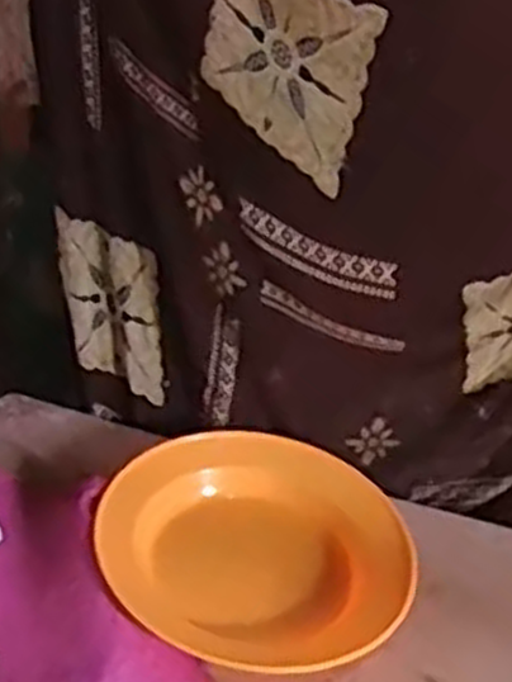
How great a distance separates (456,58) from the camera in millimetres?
646

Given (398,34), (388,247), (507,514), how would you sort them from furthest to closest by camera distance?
(507,514)
(388,247)
(398,34)

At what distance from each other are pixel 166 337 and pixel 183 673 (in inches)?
10.81

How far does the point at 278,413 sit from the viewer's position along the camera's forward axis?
32.94 inches

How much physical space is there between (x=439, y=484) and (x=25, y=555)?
32.8 cm

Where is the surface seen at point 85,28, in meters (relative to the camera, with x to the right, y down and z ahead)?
(-0.119, -0.217, 0.688)

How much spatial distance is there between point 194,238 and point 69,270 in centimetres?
11.2

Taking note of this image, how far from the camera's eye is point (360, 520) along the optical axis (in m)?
0.77

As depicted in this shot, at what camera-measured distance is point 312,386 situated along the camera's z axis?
32.31 inches

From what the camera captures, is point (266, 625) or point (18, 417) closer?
point (266, 625)

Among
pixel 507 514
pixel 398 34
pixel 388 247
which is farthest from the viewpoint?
pixel 507 514

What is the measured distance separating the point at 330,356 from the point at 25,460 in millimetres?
258

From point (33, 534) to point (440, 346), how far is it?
332 millimetres

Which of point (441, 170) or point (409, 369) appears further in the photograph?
point (409, 369)

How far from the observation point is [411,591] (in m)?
0.72

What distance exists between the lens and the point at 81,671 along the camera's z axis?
0.63 metres

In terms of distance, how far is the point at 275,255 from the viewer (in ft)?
2.46

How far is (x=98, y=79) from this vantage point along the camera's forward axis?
698 mm

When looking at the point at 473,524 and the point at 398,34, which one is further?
the point at 473,524

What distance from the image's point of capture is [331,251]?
74.1 cm

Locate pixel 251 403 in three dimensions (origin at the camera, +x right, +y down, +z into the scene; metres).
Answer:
(-0.005, 0.052, 0.833)

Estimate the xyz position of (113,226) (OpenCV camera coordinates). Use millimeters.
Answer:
(-110, -88, 765)

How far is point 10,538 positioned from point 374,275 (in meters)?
0.33
